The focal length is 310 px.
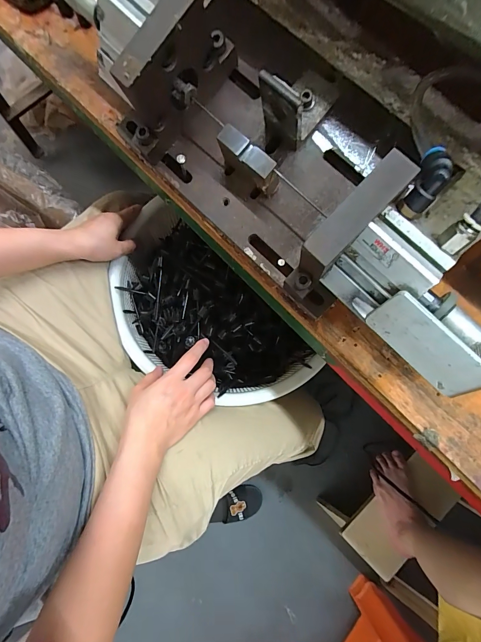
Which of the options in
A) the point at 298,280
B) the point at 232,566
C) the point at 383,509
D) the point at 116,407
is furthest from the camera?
the point at 232,566

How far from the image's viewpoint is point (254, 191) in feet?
0.893

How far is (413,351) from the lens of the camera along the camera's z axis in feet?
0.677

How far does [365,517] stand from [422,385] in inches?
24.56

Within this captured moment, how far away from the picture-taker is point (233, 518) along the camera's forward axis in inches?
32.26

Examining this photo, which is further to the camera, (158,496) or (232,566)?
(232,566)

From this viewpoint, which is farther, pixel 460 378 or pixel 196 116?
pixel 196 116

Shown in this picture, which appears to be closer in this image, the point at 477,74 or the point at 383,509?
the point at 477,74

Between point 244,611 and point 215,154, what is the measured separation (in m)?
1.137

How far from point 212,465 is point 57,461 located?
180mm

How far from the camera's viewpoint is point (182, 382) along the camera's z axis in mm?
368

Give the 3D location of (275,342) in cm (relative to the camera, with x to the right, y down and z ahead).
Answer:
(5.0, 3.9, 46.9)

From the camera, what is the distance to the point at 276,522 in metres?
0.898

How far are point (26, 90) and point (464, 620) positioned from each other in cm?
162.6

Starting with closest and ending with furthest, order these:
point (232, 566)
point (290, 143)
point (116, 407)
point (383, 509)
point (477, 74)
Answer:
point (290, 143), point (477, 74), point (116, 407), point (383, 509), point (232, 566)

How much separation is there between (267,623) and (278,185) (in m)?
1.110

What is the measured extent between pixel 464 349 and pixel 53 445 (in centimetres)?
31.8

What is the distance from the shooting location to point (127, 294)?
482 mm

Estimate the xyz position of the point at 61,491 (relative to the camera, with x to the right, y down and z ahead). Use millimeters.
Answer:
(-160, 154, 251)

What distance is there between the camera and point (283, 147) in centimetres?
26.9

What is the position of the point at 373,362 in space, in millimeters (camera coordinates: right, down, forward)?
(111, 40, 269)

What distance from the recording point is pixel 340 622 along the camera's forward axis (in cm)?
76.2

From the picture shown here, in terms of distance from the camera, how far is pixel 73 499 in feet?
0.874
